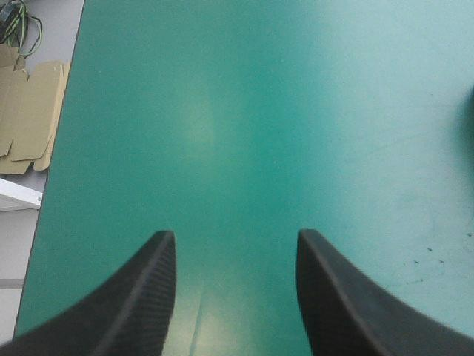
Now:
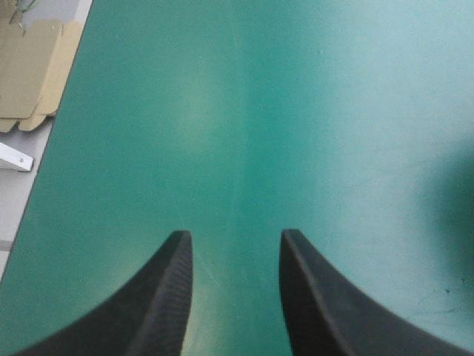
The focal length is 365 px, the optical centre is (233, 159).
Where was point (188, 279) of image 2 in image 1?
on the gripper
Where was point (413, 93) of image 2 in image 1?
[369, 86]
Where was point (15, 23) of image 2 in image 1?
[18, 69]
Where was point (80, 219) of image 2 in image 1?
[81, 242]
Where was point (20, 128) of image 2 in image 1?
[34, 168]
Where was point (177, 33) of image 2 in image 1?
[152, 61]
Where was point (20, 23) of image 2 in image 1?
[23, 68]
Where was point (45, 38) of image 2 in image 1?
[48, 80]
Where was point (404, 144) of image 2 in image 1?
[365, 134]
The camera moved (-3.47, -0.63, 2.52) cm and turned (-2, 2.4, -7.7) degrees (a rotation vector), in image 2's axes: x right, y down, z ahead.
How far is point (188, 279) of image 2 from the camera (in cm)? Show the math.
Match in image 1: it moves with the camera, so can't triangulate
Estimated depth ≈ 11.0 cm
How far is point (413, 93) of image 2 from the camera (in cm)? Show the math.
Match in image 1: (369, 86)
Lens distortion: small
With the camera's turn undone = (369, 86) rotated by (2, -2.4, 7.7) degrees = (362, 92)
Disparity in x = 362 - 413 = -51 px
Pixels from centre = 362 - 233 = 129 px
Depth = (focal length * move right - pixels from centre * move ahead) / disparity = (365 * (-3.47) - 129 * 2.52) / (-51) = (-1266.55 - 325.08) / (-51) = -1591.63 / (-51) = 31.2 cm
